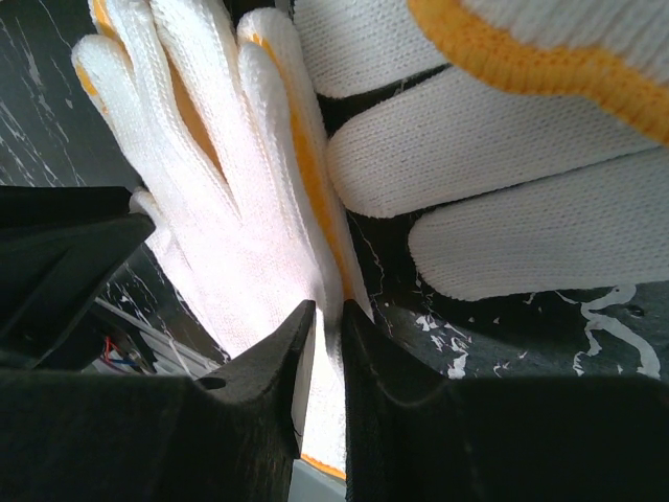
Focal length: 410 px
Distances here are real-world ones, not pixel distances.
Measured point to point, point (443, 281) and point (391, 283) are 0.026m apart.
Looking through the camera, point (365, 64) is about 0.094m away.
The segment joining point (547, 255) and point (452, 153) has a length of 0.032m.
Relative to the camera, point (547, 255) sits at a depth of 0.094m.
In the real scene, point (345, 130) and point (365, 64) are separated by 0.018m, point to point.
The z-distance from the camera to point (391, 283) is 0.142m.
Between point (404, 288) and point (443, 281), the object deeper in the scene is point (404, 288).
